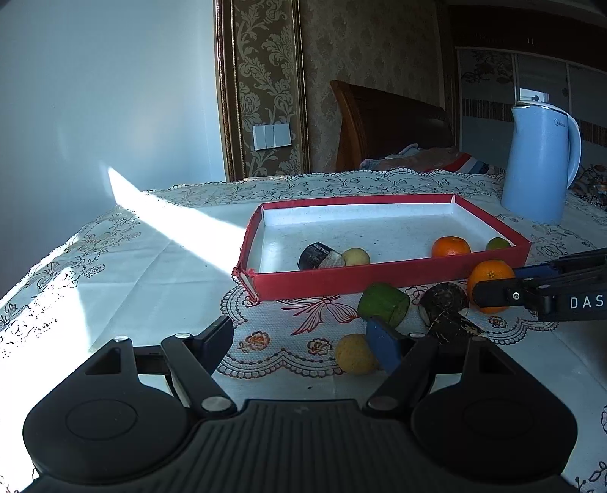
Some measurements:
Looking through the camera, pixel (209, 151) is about 86.9 centimeters away.
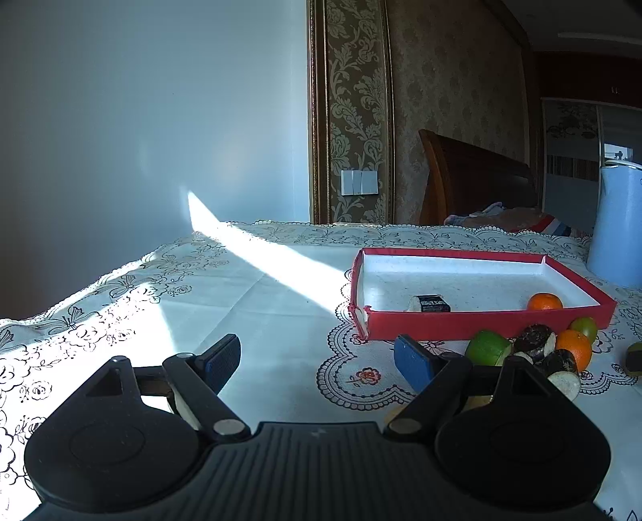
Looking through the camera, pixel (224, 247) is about 55.4 centimeters away.
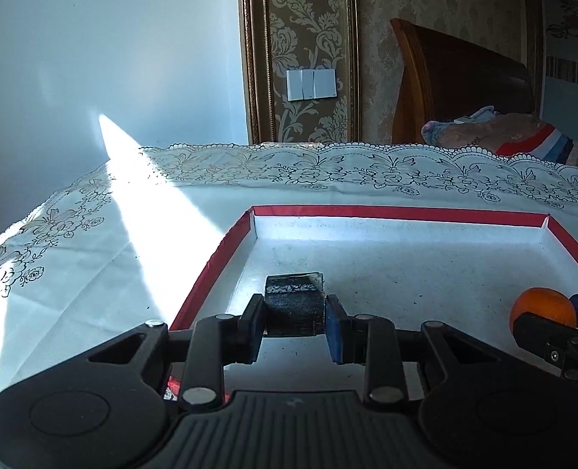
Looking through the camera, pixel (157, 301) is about 23.4 centimeters away.
